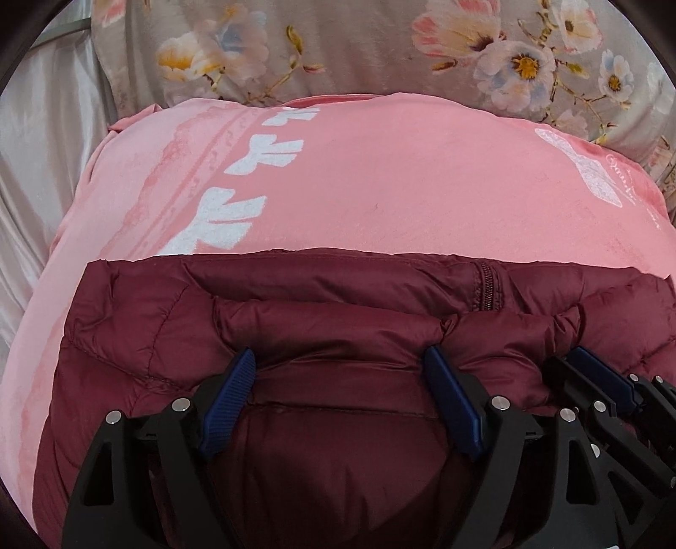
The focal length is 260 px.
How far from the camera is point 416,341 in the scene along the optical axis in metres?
0.109

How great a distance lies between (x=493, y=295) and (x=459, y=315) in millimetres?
24

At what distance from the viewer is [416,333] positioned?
111mm

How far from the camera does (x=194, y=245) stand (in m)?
0.213

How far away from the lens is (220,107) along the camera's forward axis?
405mm

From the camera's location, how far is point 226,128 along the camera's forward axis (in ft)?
1.151

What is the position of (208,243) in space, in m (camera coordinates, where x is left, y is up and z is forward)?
(0.118, 0.035, 0.213)

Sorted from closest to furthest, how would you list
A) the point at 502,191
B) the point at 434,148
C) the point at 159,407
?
the point at 159,407, the point at 502,191, the point at 434,148

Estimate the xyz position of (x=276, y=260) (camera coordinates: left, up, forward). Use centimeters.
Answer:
(3.2, 1.2, 13.2)

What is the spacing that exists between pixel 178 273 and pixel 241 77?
20.76 inches

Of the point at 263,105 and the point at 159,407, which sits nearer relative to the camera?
the point at 159,407

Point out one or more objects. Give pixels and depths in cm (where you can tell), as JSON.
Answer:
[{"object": "pink blanket", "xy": [380, 178], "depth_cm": 26.8}, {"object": "maroon puffer jacket", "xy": [338, 320], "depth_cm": 11.2}, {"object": "floral bedsheet", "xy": [363, 46]}]

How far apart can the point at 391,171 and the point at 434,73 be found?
33.4 centimetres

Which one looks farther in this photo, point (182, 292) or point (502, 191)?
point (502, 191)

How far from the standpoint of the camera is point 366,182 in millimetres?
263

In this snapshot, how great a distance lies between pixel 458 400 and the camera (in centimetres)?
7.6

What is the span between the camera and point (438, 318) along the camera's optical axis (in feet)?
0.398

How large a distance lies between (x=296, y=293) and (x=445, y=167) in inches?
10.20
